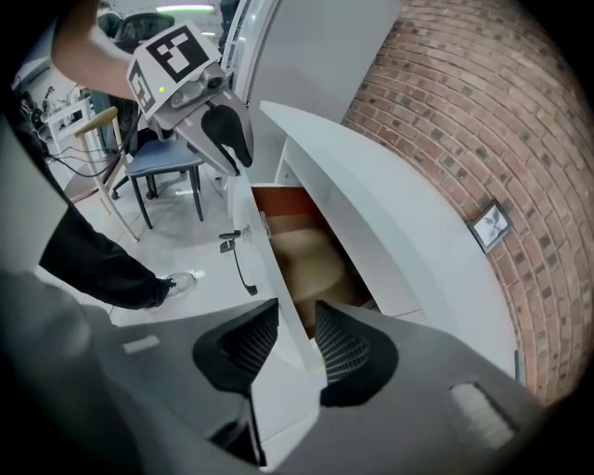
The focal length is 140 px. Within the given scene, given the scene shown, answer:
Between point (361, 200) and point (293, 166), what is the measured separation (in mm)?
201

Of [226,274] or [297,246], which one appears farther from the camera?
[226,274]

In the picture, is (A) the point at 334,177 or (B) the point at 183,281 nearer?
(A) the point at 334,177

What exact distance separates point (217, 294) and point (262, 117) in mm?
817

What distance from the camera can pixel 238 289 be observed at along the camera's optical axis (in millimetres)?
654

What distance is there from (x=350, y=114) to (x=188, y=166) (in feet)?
2.803

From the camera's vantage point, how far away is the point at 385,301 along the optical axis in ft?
0.392

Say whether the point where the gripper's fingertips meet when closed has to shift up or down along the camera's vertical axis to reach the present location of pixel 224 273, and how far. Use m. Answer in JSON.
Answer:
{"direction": "down", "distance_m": 0.159}

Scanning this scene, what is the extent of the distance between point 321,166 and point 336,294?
281 millimetres

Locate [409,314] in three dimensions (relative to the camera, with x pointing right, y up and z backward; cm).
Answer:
(10.2, -7.3, -9.6)

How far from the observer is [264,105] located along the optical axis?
6.79 inches

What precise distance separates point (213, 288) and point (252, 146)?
0.688 meters

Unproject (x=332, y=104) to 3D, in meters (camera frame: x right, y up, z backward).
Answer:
(0.169, 0.598, -0.504)

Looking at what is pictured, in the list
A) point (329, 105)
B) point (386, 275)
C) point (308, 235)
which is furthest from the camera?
point (329, 105)

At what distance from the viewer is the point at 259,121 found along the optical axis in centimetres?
46.1

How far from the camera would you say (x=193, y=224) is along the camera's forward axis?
76.6cm

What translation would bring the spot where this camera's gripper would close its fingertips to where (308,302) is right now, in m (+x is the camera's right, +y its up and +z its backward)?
(0.032, -0.087, -0.158)

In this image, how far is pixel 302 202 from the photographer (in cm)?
36.7

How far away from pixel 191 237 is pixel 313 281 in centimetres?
78.4

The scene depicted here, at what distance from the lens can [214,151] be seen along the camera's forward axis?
15.0 cm

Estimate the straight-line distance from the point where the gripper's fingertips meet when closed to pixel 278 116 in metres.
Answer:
0.192

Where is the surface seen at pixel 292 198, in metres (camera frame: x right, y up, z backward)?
(-0.009, 0.088, -0.343)

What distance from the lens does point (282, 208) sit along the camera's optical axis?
35.7 centimetres

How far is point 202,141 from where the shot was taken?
0.135 m

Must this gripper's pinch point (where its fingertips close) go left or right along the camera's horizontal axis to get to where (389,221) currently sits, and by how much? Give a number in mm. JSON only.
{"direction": "right", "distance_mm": 49}

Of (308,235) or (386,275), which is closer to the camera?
(386,275)

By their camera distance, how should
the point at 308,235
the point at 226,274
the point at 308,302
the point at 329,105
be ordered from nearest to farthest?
the point at 308,302
the point at 308,235
the point at 329,105
the point at 226,274
